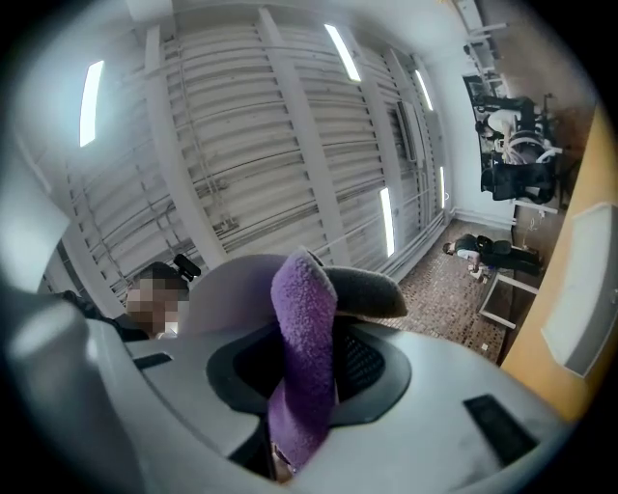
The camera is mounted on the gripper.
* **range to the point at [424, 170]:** 2.90 m
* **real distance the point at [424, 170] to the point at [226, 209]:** 4.38 m
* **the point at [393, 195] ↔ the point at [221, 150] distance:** 3.00 m
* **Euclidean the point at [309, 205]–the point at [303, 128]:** 1.05 m
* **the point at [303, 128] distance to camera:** 1.55 m
